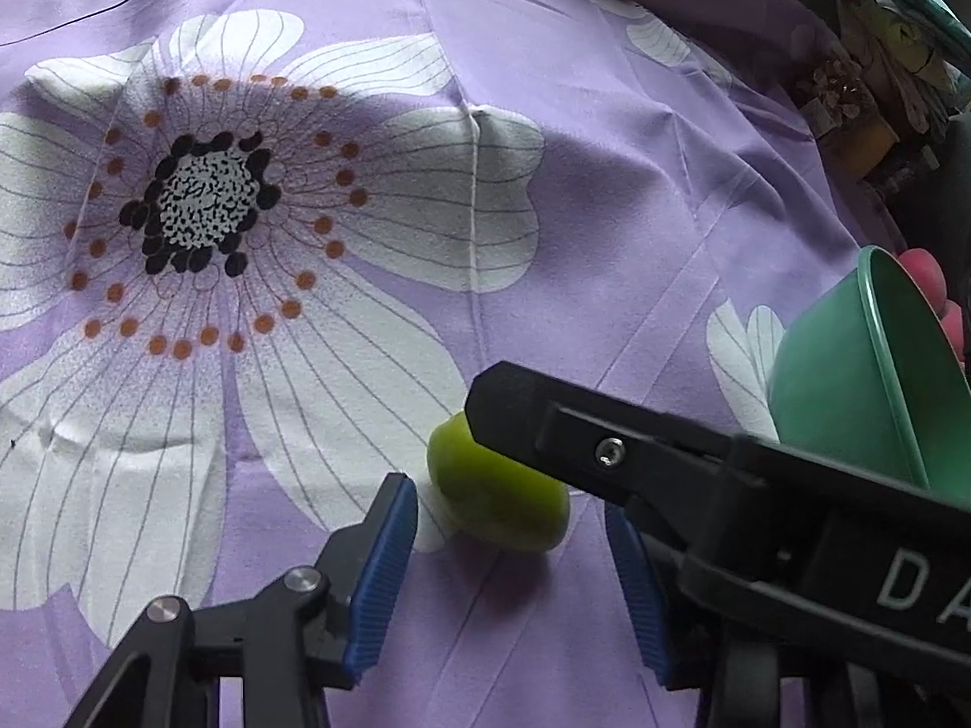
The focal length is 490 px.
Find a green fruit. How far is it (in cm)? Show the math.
Pixel: (510, 506)
Edge pixels: (427, 446), (561, 540)
Size in the image = √((561 - 427)² + (540 - 446)²) = 164 px
True size ≈ 4.2 cm
Depth = focal length · true size / size in the image = 490 · 4.2 / 164 = 12.5 cm
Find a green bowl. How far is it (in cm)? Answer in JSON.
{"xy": [869, 387], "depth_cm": 14.9}
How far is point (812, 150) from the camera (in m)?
0.397
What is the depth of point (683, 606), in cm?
7.4
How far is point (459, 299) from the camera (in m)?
0.164
